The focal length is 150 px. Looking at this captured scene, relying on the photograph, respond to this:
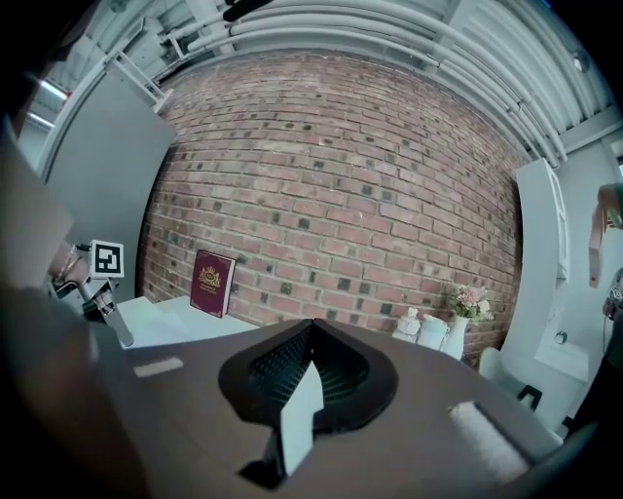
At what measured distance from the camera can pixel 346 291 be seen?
0.49 m

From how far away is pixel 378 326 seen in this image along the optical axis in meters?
0.48

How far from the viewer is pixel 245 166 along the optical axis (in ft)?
1.70

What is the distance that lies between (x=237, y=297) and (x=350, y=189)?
580mm

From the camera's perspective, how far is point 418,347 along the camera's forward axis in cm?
6.1

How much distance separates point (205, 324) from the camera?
0.39m

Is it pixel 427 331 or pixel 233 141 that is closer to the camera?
pixel 427 331

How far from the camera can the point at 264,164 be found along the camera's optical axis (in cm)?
51.8

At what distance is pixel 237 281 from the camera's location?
500 millimetres

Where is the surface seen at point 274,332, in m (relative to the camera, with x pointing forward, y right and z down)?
(0.081, -0.024, 0.052)

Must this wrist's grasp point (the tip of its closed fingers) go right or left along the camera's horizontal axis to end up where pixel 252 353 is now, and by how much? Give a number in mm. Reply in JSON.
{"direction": "left", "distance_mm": 21}

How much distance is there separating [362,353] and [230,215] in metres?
0.60

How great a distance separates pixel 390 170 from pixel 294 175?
1.240 ft

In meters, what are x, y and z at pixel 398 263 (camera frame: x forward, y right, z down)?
(0.489, 0.305, 0.059)

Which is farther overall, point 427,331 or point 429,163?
point 429,163

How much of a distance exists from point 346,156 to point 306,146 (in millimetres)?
162

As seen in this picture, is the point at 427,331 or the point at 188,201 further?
the point at 188,201

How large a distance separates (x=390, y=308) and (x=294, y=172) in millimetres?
619

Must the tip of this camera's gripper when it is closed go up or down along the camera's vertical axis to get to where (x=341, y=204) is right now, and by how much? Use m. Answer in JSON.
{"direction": "up", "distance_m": 0.206}

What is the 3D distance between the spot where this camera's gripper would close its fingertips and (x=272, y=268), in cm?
41.9

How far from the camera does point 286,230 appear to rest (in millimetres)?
507

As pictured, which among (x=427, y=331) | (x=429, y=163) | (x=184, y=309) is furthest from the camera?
(x=429, y=163)

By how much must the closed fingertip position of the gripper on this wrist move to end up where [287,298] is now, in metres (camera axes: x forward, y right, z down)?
(0.387, -0.087, 0.126)

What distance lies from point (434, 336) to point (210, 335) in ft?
2.24

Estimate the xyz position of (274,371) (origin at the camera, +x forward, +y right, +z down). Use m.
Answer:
(0.063, -0.021, 0.066)

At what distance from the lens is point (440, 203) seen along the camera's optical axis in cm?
49.2

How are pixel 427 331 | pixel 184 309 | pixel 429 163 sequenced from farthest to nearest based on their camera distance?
pixel 429 163
pixel 184 309
pixel 427 331
